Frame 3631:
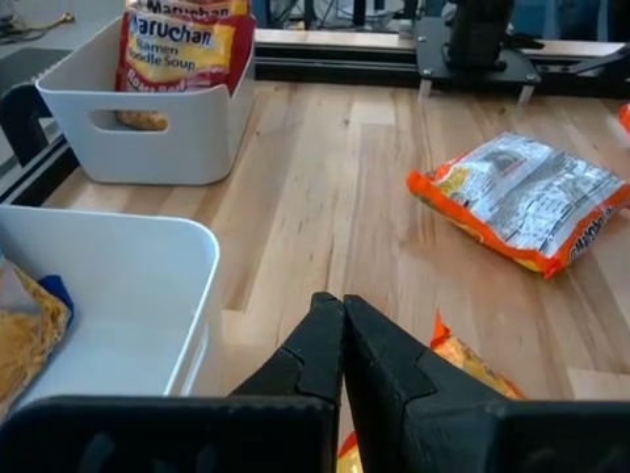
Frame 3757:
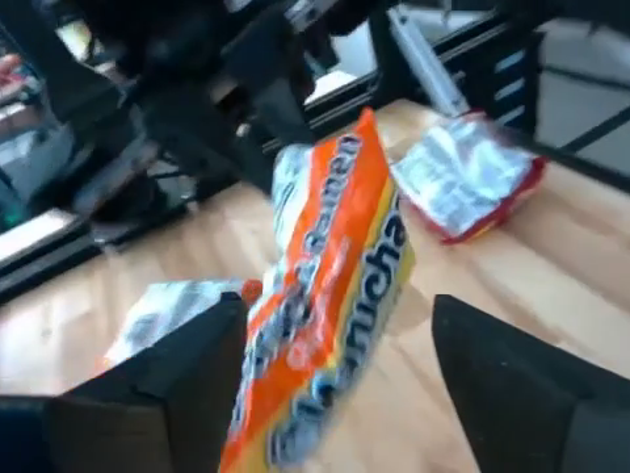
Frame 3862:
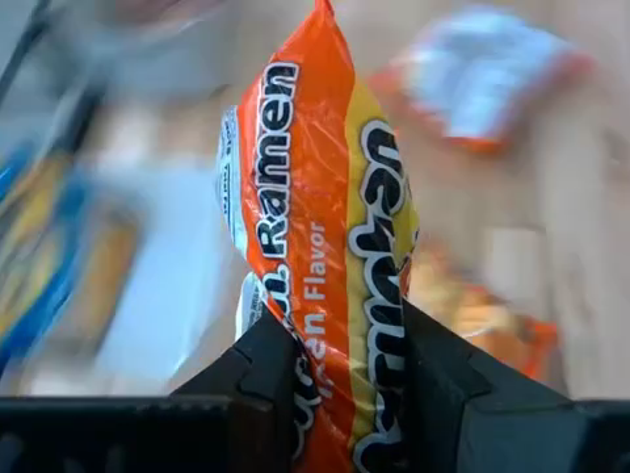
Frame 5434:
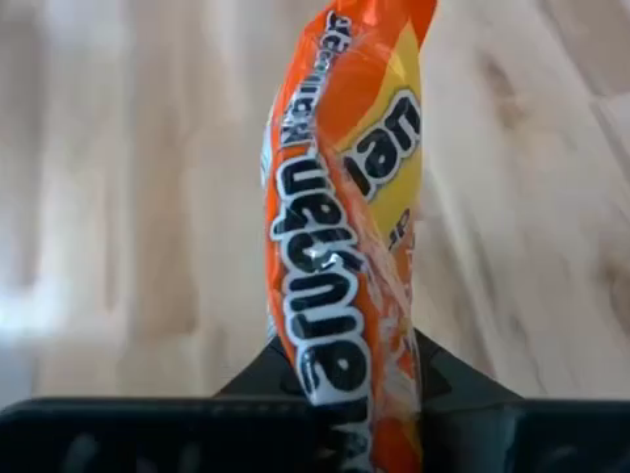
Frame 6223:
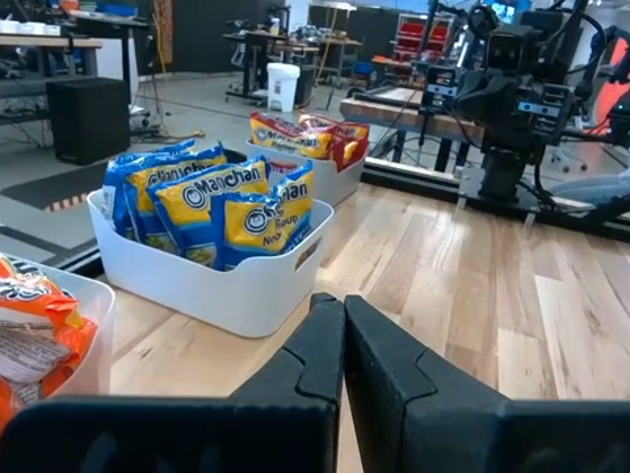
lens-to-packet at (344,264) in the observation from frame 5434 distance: 6.3 cm
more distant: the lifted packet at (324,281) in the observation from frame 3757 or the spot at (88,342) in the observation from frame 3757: the spot at (88,342) in the observation from frame 3757
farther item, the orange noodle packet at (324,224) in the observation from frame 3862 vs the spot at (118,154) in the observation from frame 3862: the spot at (118,154) in the observation from frame 3862
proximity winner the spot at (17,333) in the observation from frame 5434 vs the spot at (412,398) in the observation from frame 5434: the spot at (412,398) in the observation from frame 5434
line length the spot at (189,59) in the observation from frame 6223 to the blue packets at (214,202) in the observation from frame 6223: 640.5 cm
